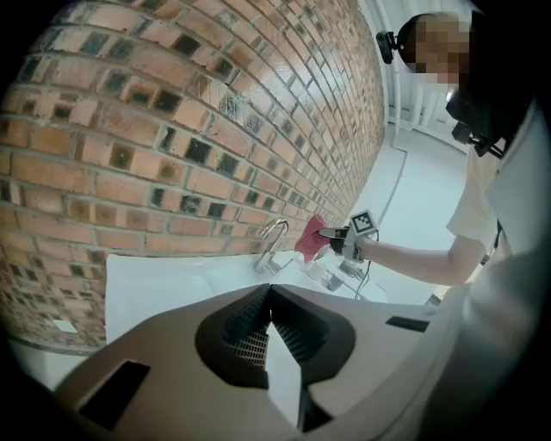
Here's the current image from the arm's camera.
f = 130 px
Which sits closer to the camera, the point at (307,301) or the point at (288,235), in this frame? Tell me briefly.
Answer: Looks like the point at (307,301).
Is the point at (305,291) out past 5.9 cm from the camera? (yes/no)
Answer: Yes.
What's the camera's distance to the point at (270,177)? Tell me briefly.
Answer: 40.5 cm from the camera.
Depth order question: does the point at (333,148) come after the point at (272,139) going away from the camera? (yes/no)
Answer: Yes.
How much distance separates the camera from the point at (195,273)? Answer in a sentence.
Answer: The depth is 32.9 cm.
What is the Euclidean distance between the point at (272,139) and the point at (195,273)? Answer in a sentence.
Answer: I'd say 44.7 cm.
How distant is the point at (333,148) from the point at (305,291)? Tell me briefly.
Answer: roughly 67.6 cm
